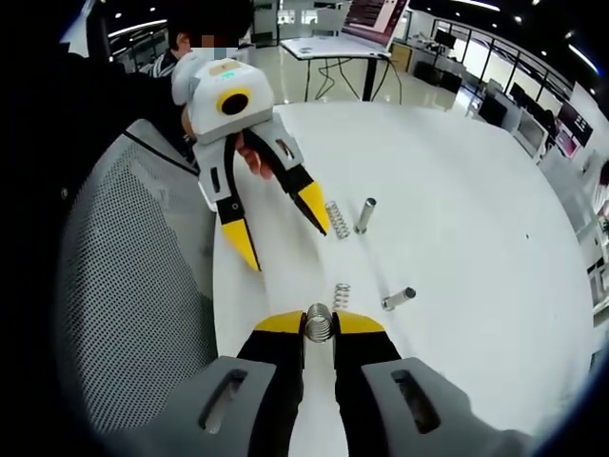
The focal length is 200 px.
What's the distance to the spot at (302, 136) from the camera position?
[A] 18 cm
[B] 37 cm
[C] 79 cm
[B]
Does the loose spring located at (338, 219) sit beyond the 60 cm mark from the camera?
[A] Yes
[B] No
[B]
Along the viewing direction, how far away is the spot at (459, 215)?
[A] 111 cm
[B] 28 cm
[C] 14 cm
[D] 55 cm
[B]
